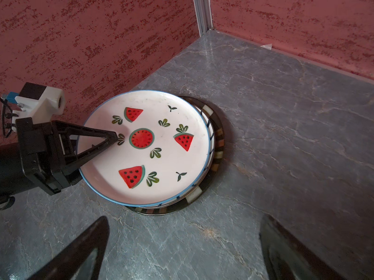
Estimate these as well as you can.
depth from camera for the round white watermelon-printed plate near column 154, row 154
~26.5 cm
Along the viewing direction, how far away is the spot at column 279, row 128?
~27.3 cm
Say the depth of the spot at column 85, row 131.
~21.8 cm
How far from the camera would you say the spot at column 24, row 69 is?
~33.3 cm
What depth would a depth sensor at the camera report for the spot at column 182, row 15?
~47.5 cm
Could you estimate how far the spot at column 49, row 166 is from the camera?
~17.3 cm
what is distance between the spot at column 279, row 128 and the round white watermelon-printed plate near column 154, row 154
~21.7 cm
